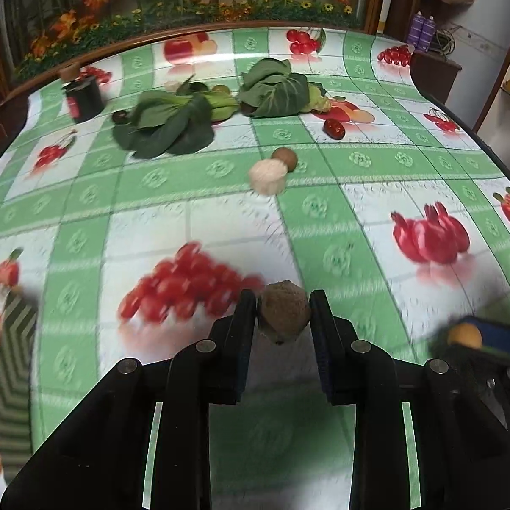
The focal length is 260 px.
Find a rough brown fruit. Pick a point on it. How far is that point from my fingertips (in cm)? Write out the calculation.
Where the fingertips would meet: pixel (280, 304), depth ≈ 13.1 cm
Rough brown fruit: pixel (284, 313), depth ≈ 10.6 cm
Forward = object depth - fingertip depth = 10.6 - 13.1 = -2.5 cm
Right of the fingertips ≈ 0.2 cm
Down from the fingertips ≈ -0.2 cm
Distance = sqrt(forward^2 + right^2 + down^2) = sqrt((-2.5)^2 + 0.2^2 + (-0.2)^2) = 2.5 cm
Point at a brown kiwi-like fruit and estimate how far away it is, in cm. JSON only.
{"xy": [285, 157], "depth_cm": 20.5}
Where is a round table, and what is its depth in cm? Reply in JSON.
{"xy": [369, 214], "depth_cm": 20.3}
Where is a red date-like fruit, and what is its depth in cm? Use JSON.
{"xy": [334, 128], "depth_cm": 25.5}
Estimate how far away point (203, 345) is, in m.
0.078
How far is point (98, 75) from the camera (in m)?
0.305
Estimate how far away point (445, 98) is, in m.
1.221
